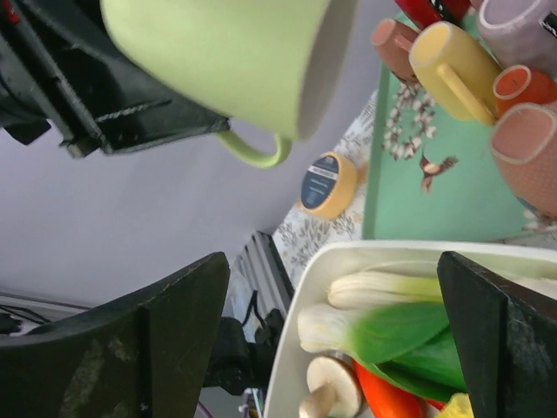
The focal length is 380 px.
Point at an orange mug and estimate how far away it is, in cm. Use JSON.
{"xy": [525, 84], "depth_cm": 36.4}
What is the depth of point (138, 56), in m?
0.18
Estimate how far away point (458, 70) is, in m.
0.41
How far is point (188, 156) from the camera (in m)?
0.66
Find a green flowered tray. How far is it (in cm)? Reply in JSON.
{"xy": [452, 206], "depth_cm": 44.5}
